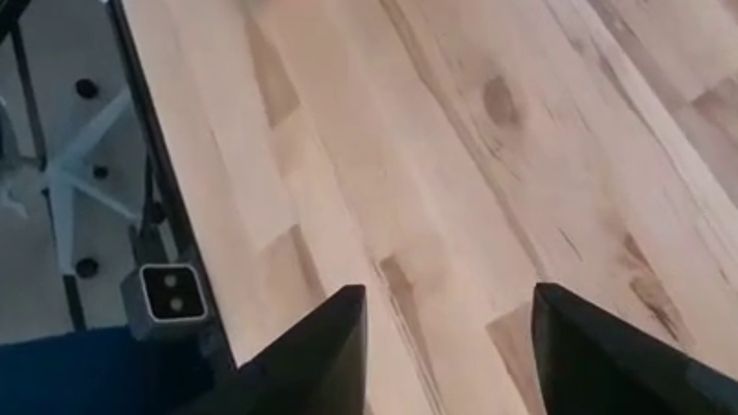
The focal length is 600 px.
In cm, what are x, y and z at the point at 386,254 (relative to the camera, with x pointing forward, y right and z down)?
(35.3, 1.1, 2.8)

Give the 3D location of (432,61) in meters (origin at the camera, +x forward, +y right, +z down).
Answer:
(0.347, 0.038, -0.086)

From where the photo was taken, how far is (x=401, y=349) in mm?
341

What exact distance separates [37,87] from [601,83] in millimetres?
2488

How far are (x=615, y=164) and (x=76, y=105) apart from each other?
2.219 metres

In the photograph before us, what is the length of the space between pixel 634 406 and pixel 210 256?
1.324 feet

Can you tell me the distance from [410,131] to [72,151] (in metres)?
1.926

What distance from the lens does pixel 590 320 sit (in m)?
0.086

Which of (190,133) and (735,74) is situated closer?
(735,74)

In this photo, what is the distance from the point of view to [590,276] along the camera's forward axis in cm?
28.3

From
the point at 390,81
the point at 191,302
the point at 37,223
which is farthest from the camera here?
the point at 37,223

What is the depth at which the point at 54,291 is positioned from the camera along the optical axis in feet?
6.529

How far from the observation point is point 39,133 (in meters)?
2.243

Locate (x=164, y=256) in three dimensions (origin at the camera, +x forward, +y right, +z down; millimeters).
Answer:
(433, -146, 35)

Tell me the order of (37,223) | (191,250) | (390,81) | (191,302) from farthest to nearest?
1. (37,223)
2. (191,250)
3. (191,302)
4. (390,81)

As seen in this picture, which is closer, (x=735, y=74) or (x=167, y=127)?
(x=735, y=74)

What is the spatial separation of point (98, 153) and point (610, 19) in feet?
6.618

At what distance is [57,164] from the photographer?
1995 mm

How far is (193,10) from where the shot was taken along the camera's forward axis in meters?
0.485

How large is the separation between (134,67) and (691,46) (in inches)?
17.28

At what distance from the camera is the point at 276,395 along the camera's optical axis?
66mm

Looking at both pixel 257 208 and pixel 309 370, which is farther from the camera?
pixel 257 208

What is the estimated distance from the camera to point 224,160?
444 millimetres
